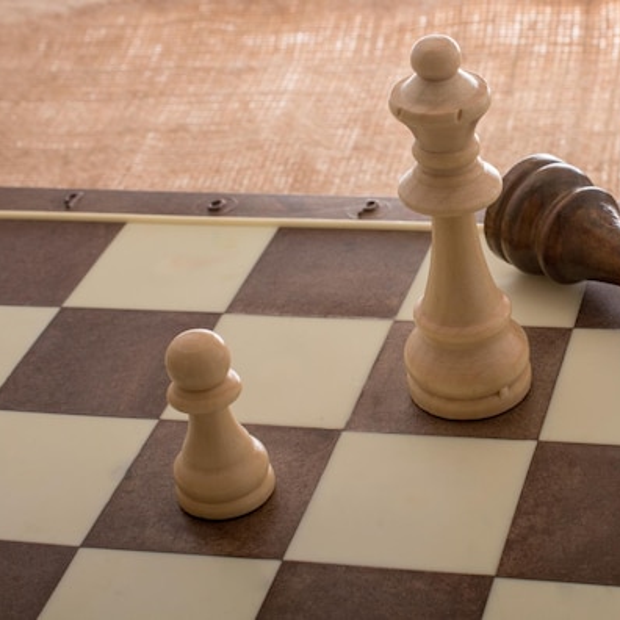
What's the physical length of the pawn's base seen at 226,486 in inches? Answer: 0.7 inches
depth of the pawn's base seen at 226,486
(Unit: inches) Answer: 16.5 inches
